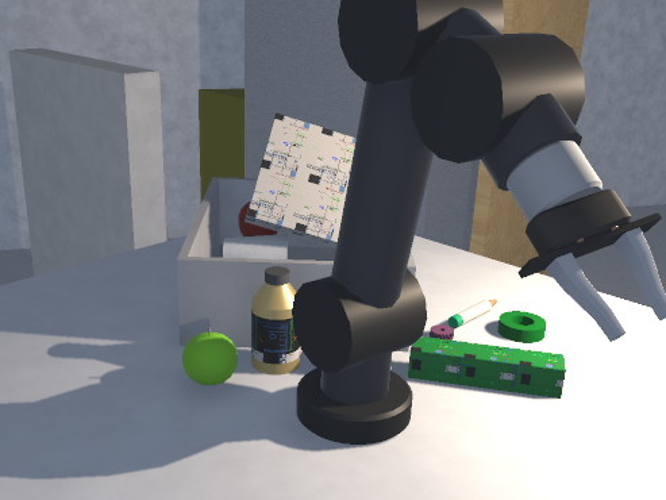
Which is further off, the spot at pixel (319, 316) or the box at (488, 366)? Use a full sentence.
Between the spot at pixel (319, 316) and the box at (488, 366), the object deeper in the scene is the box at (488, 366).
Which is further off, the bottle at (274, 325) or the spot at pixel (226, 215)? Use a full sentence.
Between the bottle at (274, 325) and the spot at pixel (226, 215), the object deeper in the scene is the spot at pixel (226, 215).
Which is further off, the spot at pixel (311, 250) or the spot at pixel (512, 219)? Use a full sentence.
Between the spot at pixel (311, 250) and the spot at pixel (512, 219), the object deeper in the scene is the spot at pixel (512, 219).
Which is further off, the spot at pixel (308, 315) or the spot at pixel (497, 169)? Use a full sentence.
Between the spot at pixel (308, 315) and the spot at pixel (497, 169), the object deeper in the scene is the spot at pixel (308, 315).
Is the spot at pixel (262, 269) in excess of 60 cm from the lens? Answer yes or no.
Yes
